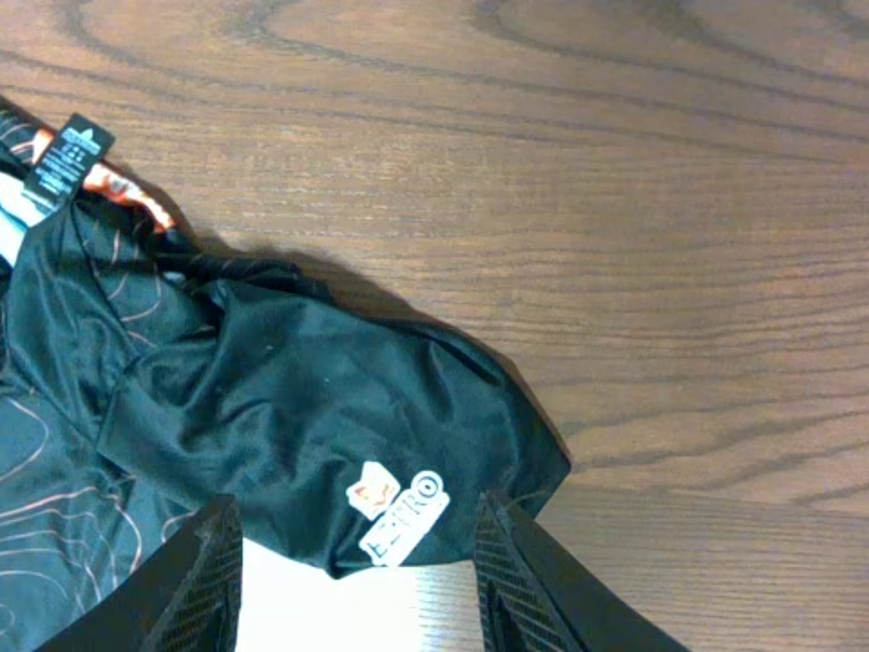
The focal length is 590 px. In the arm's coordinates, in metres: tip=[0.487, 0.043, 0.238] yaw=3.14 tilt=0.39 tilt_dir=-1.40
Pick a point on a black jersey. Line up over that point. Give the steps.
Black jersey: pixel (60, 373)
Going straight down, the gripper lands at: (387, 369)
Error right in the picture ≈ -0.191 m
Error up in the picture ≈ -0.005 m
Picture right, in the arm's axes = (cos(yaw), sin(yaw)) = (cos(3.14), sin(3.14)) = (-1.000, 0.002)
Picture up, in the arm's axes = (-sin(yaw), cos(yaw)) = (-0.002, -1.000)
Move = error right × picture right + error up × picture up = -0.191 × (-1.000, 0.002) + (-0.005) × (-0.002, -1.000) = (0.191, 0.005) m
New position = tip + move = (0.487, 0.043) + (0.191, 0.005) = (0.678, 0.048) m
Distance to move = √(0.191² + 0.005²) = 0.191 m
Lined up to begin with (within 0.02 m)? 0.191 ≥ 0.02, so no
